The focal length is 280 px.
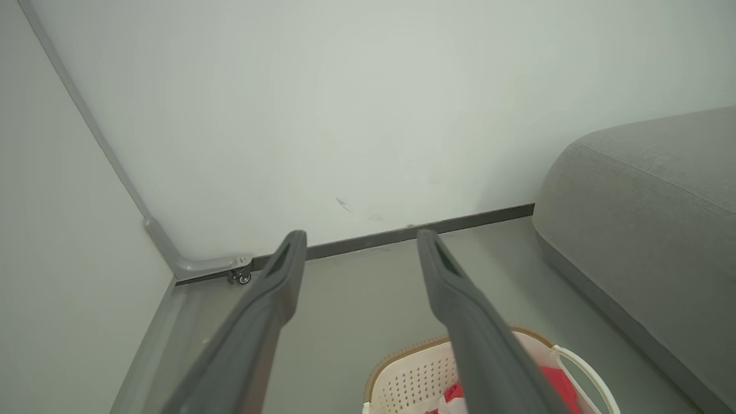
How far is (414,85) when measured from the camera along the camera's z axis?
0.666 metres

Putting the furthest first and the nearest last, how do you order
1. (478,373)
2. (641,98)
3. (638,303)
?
(641,98), (638,303), (478,373)

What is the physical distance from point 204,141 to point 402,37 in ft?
1.709

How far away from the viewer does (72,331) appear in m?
0.445

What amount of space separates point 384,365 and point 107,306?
558 mm

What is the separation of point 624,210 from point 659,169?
80 millimetres

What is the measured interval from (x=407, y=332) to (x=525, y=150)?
0.609m

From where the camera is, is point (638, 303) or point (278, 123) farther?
point (278, 123)

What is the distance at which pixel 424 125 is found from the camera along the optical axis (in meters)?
0.721

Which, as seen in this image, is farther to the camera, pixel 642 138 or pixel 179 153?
pixel 179 153

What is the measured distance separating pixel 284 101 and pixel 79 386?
0.662 metres

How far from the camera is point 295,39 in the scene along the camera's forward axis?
0.587 m

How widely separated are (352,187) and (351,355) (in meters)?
0.430

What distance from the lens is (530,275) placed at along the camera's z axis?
29.11 inches

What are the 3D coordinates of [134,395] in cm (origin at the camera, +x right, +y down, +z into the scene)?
(-48.9, 36.6, 55.2)

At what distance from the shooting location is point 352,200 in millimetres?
810

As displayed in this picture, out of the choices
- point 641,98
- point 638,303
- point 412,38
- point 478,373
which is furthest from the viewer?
point 641,98

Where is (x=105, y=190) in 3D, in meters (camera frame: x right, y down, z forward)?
(-0.588, -0.067, 0.599)

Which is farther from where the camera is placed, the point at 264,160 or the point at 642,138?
the point at 264,160

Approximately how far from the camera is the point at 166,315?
709 millimetres

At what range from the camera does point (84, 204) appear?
21.06 inches

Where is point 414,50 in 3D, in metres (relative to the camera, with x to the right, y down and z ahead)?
(0.104, -0.386, 0.627)

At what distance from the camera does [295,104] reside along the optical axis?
0.654m
